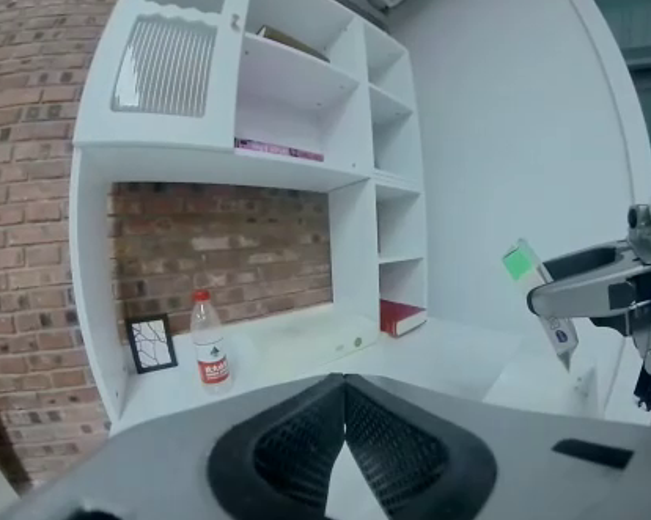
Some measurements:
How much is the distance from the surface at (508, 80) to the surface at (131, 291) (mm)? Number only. 1605
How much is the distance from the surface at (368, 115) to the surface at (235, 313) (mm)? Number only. 779
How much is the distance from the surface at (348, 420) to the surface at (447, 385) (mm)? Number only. 473
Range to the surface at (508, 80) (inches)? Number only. 27.9
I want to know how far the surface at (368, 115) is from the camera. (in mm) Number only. 672
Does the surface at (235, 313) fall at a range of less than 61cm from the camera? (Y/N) N
